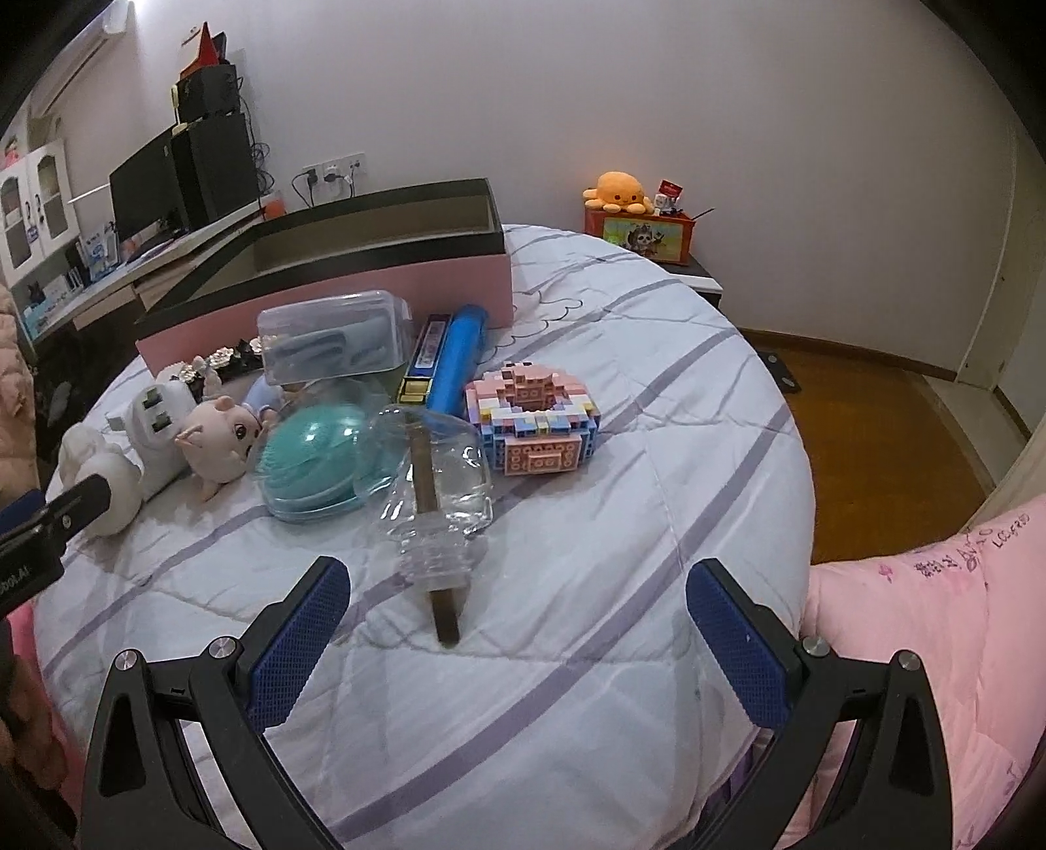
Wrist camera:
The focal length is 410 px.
Q1. Is the orange plush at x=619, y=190 or the pastel brick model longer in real life?
A1. orange plush

Q2. Hey, the place where the blue tube at x=463, y=346 is: how would the pastel brick model at x=535, y=417 have to move to get there, in the camera's left/right, up/down and forward/back? Use millimeters. Positive means right and down and forward.
A2. -32, -37, +41

Q3. hey, quick one: if someone slid the blue tube over to the orange plush, would it be getting closer to the camera or farther from it?
A3. farther

Q4. Toward the pastel brick model in the image: is the orange plush moved up or down?
A4. down

